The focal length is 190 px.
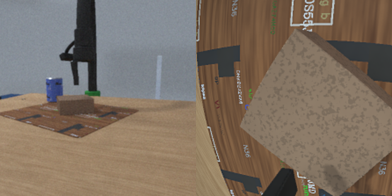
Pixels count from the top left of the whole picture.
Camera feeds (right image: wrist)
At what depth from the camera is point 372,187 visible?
201mm

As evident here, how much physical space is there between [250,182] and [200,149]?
0.366 feet

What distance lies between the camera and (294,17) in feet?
0.60

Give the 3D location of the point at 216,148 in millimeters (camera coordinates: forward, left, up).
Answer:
(282, 127, -70)

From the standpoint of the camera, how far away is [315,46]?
13.2 centimetres

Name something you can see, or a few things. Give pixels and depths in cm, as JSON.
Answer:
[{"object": "box", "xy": [324, 114], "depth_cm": 14.3}]

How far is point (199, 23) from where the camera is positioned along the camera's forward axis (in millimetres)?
234

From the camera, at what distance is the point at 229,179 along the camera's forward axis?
0.971ft

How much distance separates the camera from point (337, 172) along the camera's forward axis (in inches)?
6.06

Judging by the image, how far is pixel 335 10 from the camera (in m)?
0.17

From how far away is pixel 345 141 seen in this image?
142 millimetres

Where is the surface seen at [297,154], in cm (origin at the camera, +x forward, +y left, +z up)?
(16.3, -0.2, -4.9)
